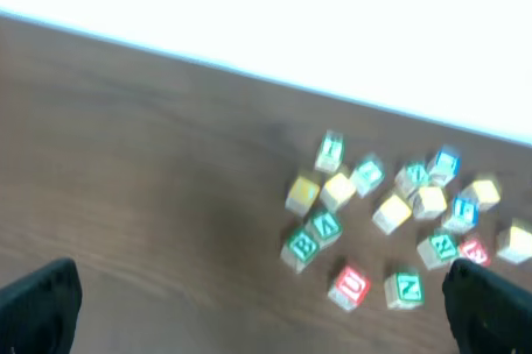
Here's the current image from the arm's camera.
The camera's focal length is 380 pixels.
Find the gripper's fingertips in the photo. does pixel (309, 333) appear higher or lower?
Lower

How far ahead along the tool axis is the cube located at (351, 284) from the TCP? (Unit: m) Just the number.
0.226

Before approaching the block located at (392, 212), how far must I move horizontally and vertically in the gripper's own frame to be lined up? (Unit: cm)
right by 16.2 / down by 20.2

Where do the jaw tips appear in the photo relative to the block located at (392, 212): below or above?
Below

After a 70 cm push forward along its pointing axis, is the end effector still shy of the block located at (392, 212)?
No

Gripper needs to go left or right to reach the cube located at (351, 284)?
right

